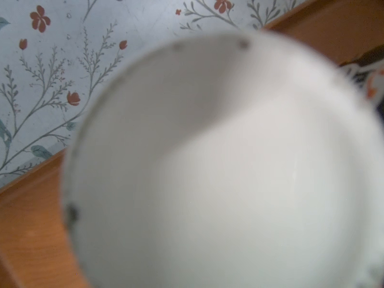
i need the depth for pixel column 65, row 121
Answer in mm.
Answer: 143
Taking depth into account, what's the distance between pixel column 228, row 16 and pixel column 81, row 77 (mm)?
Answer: 123
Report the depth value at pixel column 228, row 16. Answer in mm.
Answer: 116
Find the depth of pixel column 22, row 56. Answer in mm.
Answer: 141
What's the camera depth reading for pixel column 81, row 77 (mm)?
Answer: 137
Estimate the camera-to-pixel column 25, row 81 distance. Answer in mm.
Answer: 143
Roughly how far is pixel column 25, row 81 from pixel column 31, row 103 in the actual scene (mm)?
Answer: 17
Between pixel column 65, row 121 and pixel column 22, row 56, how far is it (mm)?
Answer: 58
